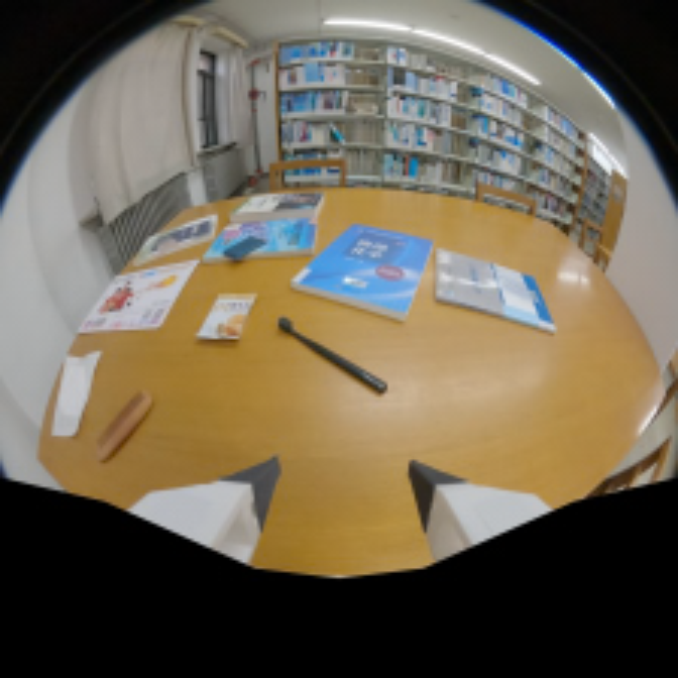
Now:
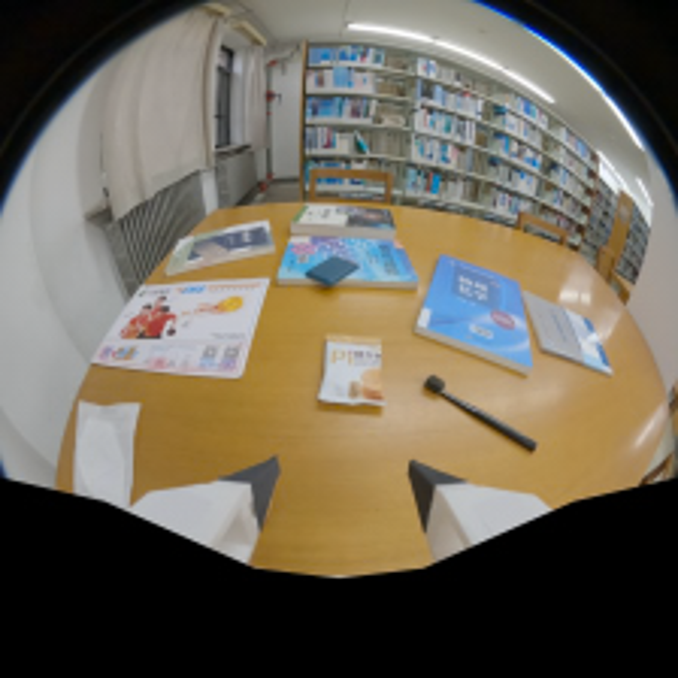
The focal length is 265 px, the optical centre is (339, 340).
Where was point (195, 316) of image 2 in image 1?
[144, 292]
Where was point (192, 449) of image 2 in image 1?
[121, 374]
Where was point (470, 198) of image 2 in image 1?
[452, 180]
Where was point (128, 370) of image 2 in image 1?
[98, 333]
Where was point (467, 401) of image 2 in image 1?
[316, 340]
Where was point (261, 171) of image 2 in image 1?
[250, 166]
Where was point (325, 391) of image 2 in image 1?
[202, 331]
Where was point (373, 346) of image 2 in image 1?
[248, 299]
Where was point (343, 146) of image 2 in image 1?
[319, 138]
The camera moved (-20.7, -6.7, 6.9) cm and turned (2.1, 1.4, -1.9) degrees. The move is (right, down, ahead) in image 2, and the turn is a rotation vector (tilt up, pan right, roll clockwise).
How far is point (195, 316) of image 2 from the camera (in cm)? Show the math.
In image 1: (144, 292)
Lens distortion: too large to triangulate
Estimated depth ~ 39.8 cm
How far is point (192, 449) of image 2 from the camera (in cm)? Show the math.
In image 1: (121, 374)
Lens distortion: too large to triangulate
Estimated depth ~ 24.5 cm
